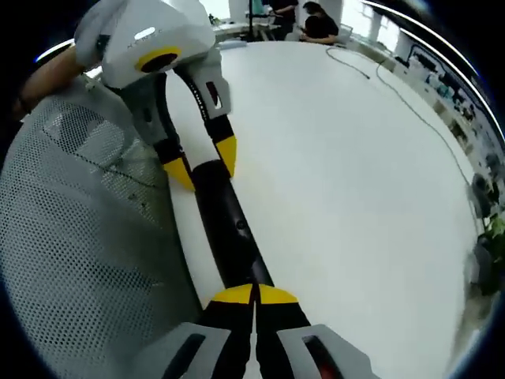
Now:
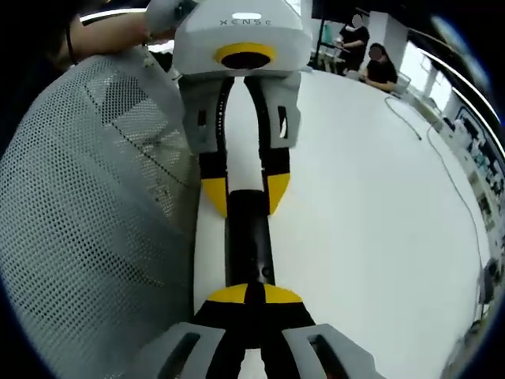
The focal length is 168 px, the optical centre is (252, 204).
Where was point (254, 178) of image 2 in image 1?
[209, 151]
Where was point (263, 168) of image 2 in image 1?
[211, 139]
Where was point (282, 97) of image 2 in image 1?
[207, 74]
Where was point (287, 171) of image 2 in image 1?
[231, 134]
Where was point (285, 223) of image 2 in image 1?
[247, 180]
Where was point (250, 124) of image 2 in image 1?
[196, 108]
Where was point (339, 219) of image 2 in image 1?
[298, 162]
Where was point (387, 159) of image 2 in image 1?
[335, 101]
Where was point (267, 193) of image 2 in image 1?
[222, 159]
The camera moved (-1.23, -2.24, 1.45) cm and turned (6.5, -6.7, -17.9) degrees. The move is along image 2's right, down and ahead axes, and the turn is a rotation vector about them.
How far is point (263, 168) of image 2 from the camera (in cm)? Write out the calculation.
In image 1: (211, 139)
Lens distortion: too large to triangulate
Estimated depth: about 13.6 cm
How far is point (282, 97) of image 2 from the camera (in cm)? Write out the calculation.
In image 1: (207, 74)
Lens distortion: too large to triangulate
Estimated depth: about 10.0 cm
